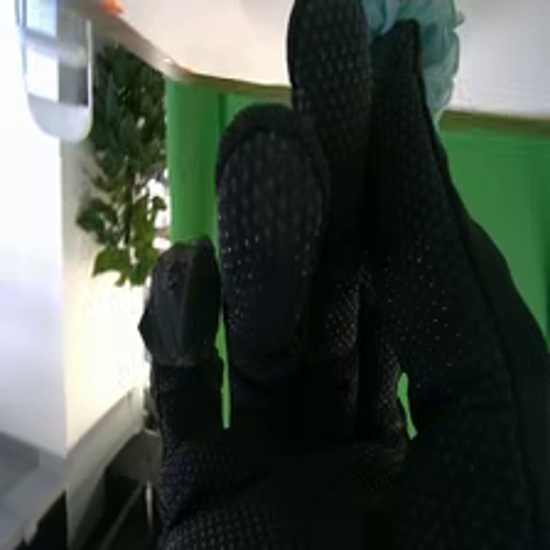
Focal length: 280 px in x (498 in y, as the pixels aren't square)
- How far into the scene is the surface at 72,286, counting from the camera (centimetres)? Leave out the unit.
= 222
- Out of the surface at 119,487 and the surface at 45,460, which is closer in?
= surface at 45,460
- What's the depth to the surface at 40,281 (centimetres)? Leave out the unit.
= 216
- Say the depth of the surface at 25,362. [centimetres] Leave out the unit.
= 224
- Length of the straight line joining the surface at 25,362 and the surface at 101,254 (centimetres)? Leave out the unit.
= 75
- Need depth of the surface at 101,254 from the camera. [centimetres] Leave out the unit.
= 237
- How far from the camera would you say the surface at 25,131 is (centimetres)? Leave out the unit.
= 204
